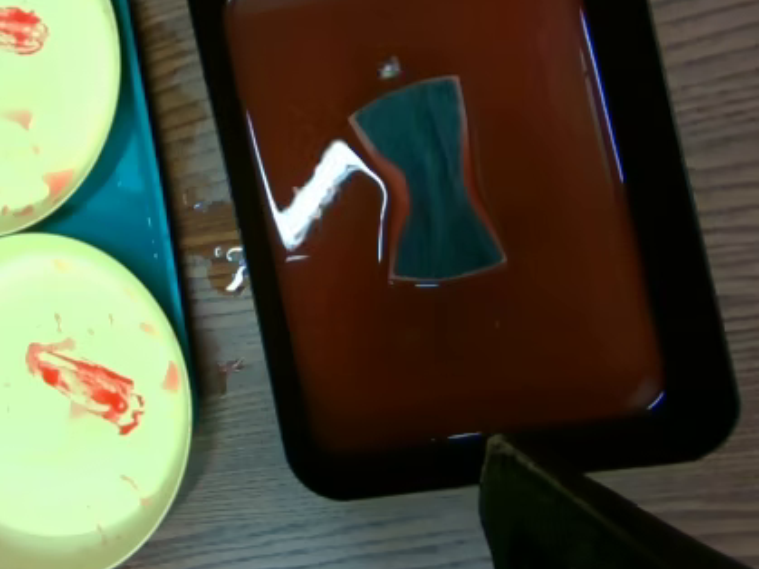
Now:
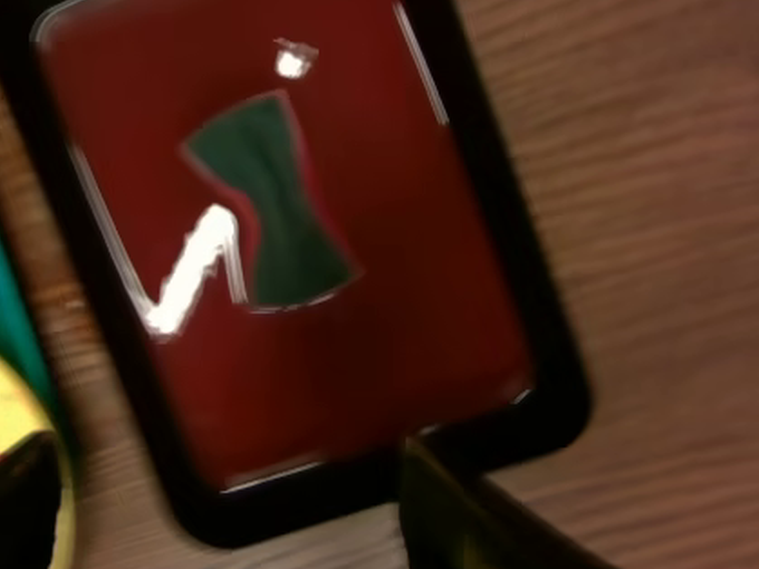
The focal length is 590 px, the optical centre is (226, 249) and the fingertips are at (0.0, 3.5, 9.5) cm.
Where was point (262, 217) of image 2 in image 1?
[415, 193]
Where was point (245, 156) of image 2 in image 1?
[414, 134]
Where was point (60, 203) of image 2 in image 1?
[225, 157]
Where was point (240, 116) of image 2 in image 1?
[416, 96]
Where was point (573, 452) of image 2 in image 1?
[695, 470]
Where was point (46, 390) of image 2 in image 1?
[181, 328]
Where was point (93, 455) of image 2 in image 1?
[215, 397]
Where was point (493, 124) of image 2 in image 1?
[675, 134]
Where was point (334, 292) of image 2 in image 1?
[476, 274]
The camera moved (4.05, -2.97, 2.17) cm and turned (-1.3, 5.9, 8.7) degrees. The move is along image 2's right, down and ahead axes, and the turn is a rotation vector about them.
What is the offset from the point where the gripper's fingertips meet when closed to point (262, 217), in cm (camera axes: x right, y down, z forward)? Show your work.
In image 1: (415, 193)
Lens distortion: small
Corrected for the turn = (415, 193) rotated by (1.3, -5.9, -8.7) degrees = (339, 158)
Parallax in x = 339 - 262 = 77 px
Pixels from centre = 339 - 226 = 113 px
Depth = (focal length * move right - pixels from centre * move ahead) / parallax = (590 * 4.05 - 113 * 2.17) / 77 = (2389.5 - 245.21) / 77 = 2144.29 / 77 = 27.8 cm
Right of the camera = (x - centre x) * depth / focal length = (262 - 226) * 27.8 / 590 = 1.7 cm
Down from the camera = (y - centre y) * depth / focal length = (217 - 249) * 27.8 / 590 = -1.5 cm
From the fingertips = (right, down, depth) - fingertips = (1.7, -1.5, 27.8) - (0.0, 3.5, 9.5) = (1.7, -5.0, 18.3) cm
Between the fingers? no
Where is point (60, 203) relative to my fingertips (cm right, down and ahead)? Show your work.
In image 1: (225, 157)
Lens distortion: small
Corrected for the turn = (225, 157) rotated by (1.3, -5.9, -8.7) degrees = (149, 148)
Parallax in x = 149 - 60 = 89 px
Pixels from centre = 149 - 226 = -77 px
Depth = (focal length * move right - pixels from centre * move ahead) / parallax = (590 * 4.05 - (-77) * 2.17) / 89 = (2389.5 - (-167.09)) / 89 = 2556.59 / 89 = 28.7 cm
Right of the camera = (x - centre x) * depth / focal length = (60 - 226) * 28.7 / 590 = -8.1 cm
Down from the camera = (y - centre y) * depth / focal length = (203 - 249) * 28.7 / 590 = -2.2 cm
From the fingertips = (right, down, depth) - fingertips = (-8.1, -2.2, 28.7) - (0.0, 3.5, 9.5) = (-8.1, -5.7, 19.2) cm
Between the fingers? no
